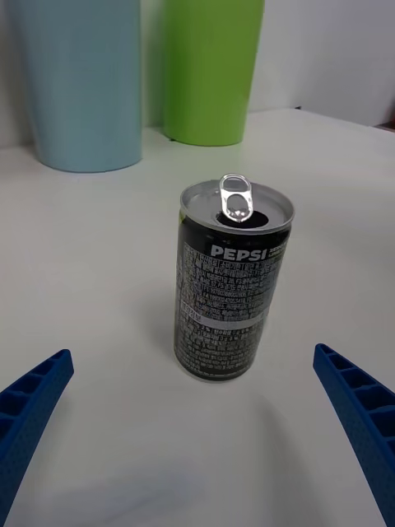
* **the can width across:** 4.8 cm
* **length (the can):** 11.3 cm
